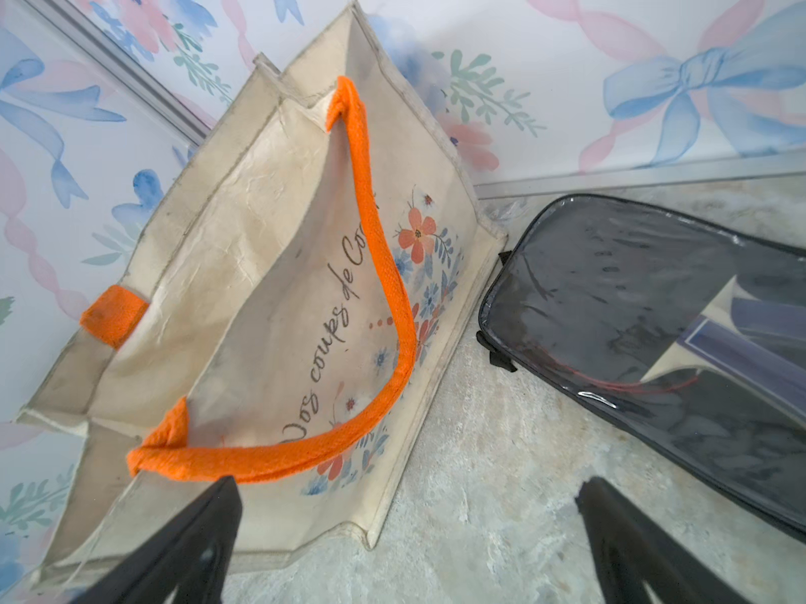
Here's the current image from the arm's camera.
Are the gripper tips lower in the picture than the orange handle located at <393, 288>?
Yes.

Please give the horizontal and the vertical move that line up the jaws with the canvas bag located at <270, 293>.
2.9 inches to the left / 0.7 inches up.

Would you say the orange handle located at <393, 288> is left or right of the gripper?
Left.

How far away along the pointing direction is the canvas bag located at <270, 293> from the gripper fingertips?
3.4 inches.

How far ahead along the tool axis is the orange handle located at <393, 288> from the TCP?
5.6 inches.

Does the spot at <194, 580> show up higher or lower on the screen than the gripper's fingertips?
Lower.

